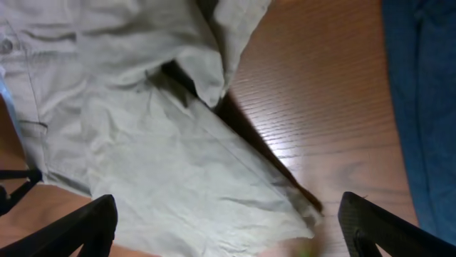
> Can you confirm the cloth at column 129, row 139 lies to the right of the end effector?
Nope.
> I want to know how far the cloth at column 129, row 139 is from the camera.
29.6 centimeters.
